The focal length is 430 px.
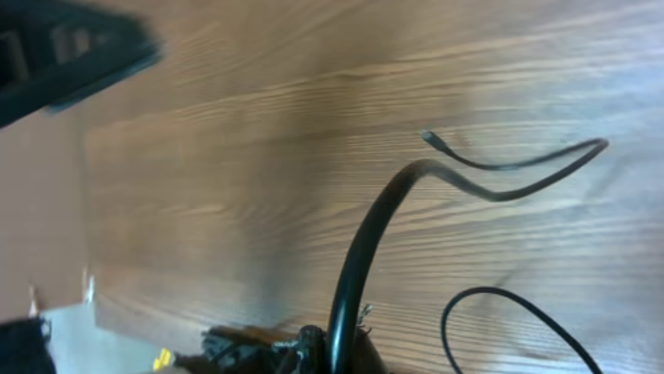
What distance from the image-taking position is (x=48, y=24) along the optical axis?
0.560 feet

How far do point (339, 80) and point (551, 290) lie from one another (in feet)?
1.097

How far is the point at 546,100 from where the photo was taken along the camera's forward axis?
0.400m

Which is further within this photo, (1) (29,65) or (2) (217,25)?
(2) (217,25)

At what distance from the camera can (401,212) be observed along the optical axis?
49.5cm

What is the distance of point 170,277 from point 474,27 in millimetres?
635

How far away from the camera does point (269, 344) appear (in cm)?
62.7

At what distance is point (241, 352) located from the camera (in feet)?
1.996

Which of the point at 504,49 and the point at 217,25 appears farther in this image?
the point at 217,25

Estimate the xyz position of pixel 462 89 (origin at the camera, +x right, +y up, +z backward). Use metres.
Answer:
(0.136, 0.101, -0.447)

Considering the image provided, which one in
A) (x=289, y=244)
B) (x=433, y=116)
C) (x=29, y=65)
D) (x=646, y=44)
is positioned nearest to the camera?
(x=29, y=65)

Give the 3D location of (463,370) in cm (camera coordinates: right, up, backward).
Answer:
(14.2, -19.8, -45.7)

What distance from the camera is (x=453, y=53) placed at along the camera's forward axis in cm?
45.2

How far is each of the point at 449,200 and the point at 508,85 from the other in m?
0.130

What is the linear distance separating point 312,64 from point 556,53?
0.292 m

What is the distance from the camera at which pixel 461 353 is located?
459mm

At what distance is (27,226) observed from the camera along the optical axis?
87.0cm

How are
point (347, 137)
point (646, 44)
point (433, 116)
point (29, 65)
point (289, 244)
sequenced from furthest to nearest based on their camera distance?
point (289, 244)
point (347, 137)
point (433, 116)
point (646, 44)
point (29, 65)

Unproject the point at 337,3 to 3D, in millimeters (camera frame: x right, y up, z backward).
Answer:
(7, 228, -536)

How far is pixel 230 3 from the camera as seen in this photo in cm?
65.2

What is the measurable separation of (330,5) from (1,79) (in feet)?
1.445

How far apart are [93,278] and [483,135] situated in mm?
884

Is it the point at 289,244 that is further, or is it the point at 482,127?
the point at 289,244
